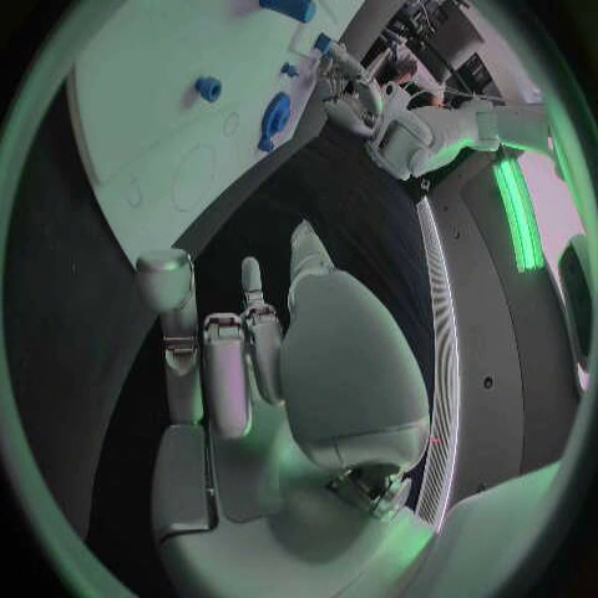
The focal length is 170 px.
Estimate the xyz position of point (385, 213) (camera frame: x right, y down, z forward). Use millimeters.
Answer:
(871, -647, 1413)

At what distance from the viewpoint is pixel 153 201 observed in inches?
3.87

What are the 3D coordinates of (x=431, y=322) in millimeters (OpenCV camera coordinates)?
(1361, 194, 1350)

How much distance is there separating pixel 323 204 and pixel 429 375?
4.679 feet

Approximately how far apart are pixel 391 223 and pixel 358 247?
67.6cm

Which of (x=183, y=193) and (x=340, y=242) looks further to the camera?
(x=340, y=242)

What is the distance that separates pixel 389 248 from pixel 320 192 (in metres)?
0.69

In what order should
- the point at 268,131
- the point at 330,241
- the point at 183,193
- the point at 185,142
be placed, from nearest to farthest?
the point at 185,142 → the point at 183,193 → the point at 268,131 → the point at 330,241

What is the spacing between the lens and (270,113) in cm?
16.9

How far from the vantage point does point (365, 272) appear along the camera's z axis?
3.461 ft

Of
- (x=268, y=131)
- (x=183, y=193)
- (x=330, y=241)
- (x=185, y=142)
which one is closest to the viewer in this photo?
(x=185, y=142)

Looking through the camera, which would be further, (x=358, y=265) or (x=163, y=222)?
(x=358, y=265)

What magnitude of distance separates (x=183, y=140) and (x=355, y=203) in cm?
136.3

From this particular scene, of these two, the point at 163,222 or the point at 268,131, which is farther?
the point at 268,131

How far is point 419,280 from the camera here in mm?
1401

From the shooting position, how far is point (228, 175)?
0.19m

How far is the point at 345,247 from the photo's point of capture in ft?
3.37

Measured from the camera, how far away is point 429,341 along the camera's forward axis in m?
1.25

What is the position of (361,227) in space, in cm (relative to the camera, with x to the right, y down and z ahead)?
(50.2, -42.2, 116.8)

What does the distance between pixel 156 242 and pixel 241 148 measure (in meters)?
0.14

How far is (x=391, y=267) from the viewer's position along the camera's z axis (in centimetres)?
121.2

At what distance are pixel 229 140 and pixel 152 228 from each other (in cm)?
10.9

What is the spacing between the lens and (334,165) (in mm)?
1244
